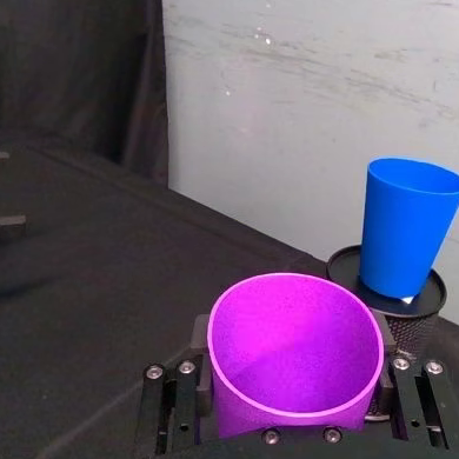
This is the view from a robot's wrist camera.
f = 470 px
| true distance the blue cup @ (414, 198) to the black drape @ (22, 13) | 72.7 cm |
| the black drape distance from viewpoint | 74.8 cm |
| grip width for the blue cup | 5.1 cm |
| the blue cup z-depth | 27.4 cm |
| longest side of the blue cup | 9.8 cm |
